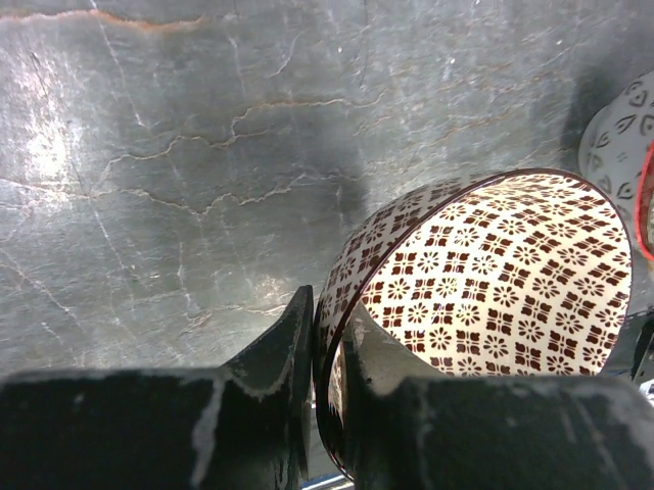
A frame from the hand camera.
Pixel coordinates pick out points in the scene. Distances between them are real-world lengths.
The segment joining the point at (x=271, y=64) and the point at (x=498, y=258) has a length of 5in.
The z-distance from the camera to the point at (x=22, y=58) is 5in.
The range from the camera to the point at (x=132, y=299) is 6in.
Measured point to point, the point at (x=132, y=299) and the point at (x=22, y=58) are 4in apart.
Relative to the camera, the point at (x=498, y=258) sits at a depth of 6in.
From the viewpoint of this photo, the point at (x=37, y=207) is 5in away.
For the point at (x=206, y=410) versus the point at (x=356, y=77), closer to the camera is the point at (x=206, y=410).
The camera depth at the point at (x=271, y=64) is 6in.
